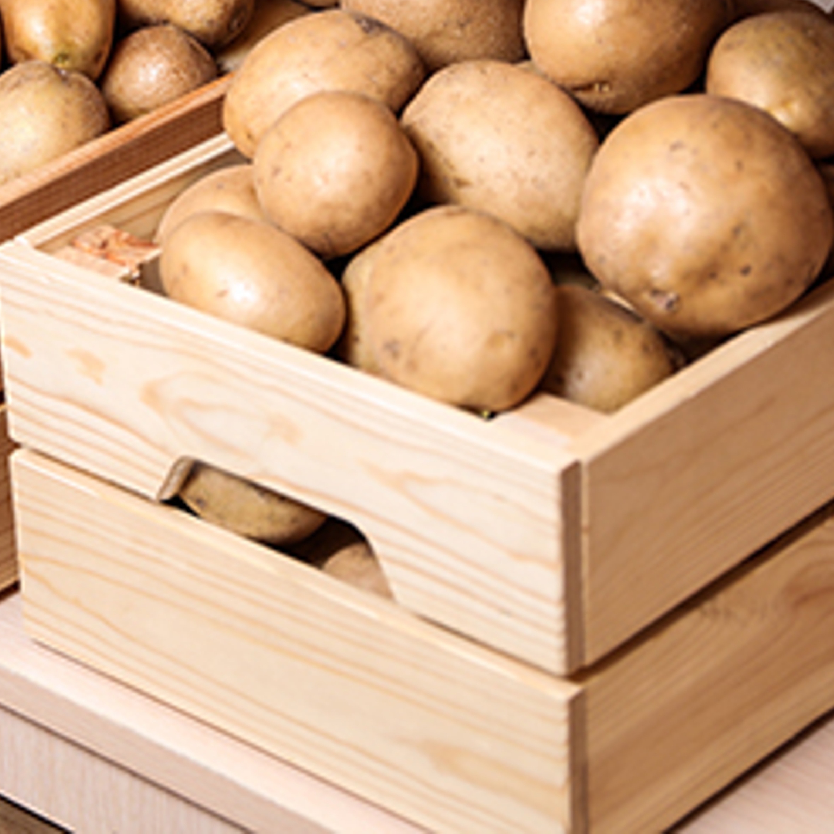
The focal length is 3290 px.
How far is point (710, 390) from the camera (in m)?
1.10
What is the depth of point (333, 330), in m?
1.18
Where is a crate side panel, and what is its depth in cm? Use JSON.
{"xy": [295, 442], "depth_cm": 114.2}
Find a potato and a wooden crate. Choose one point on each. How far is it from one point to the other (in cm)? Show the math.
Potato: at (704, 215), depth ≈ 110.2 cm
Wooden crate: at (445, 473), depth ≈ 109.8 cm
Difference in the image plane ≈ 12.2 cm
Depth difference = 110.2 - 109.8 = 0.4 cm
Distance = √(difference in the image plane² + depth difference²) = √(12.2² + 0.4²) = 12.2 cm
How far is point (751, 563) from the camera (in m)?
1.17
